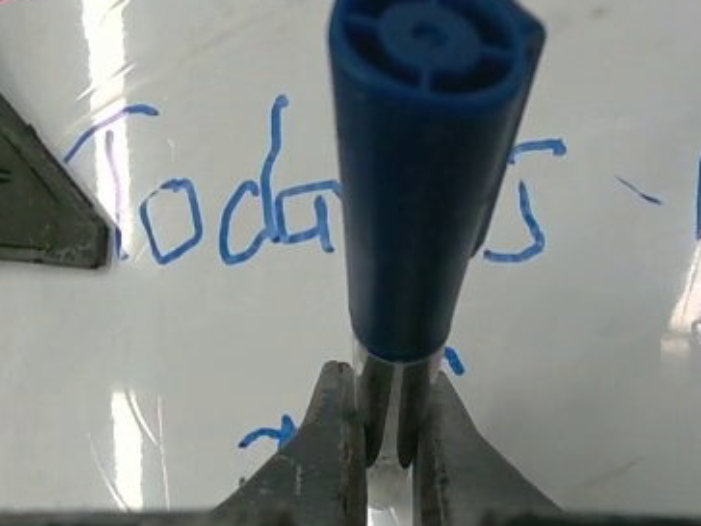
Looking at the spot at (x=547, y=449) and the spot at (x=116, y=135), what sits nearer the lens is the spot at (x=547, y=449).
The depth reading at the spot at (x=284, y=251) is 205mm.
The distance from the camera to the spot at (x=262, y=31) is 210mm.
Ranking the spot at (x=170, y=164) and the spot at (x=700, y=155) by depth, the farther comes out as the spot at (x=170, y=164).
